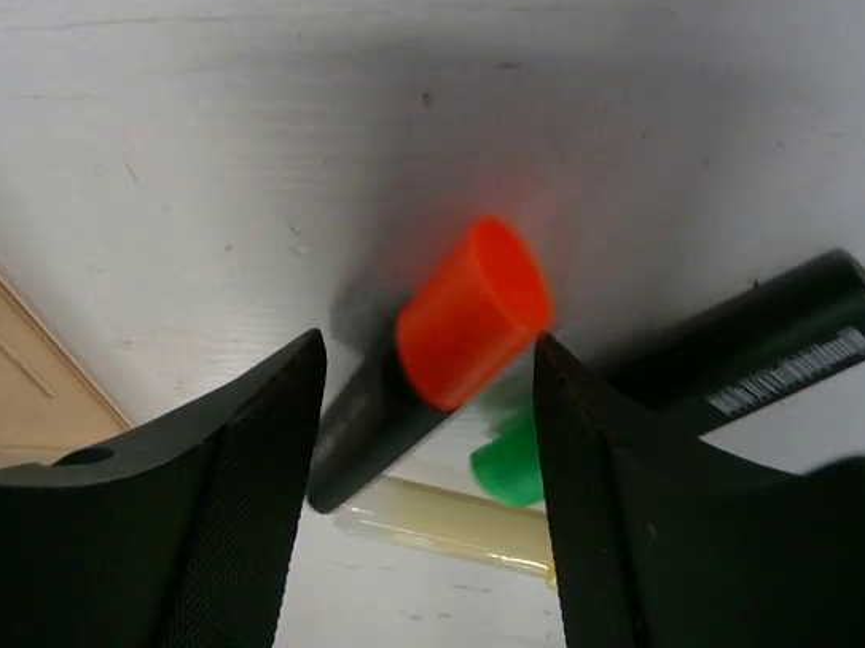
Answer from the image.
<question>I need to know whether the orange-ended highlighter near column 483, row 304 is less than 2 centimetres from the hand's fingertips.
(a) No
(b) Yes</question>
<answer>(a) No</answer>
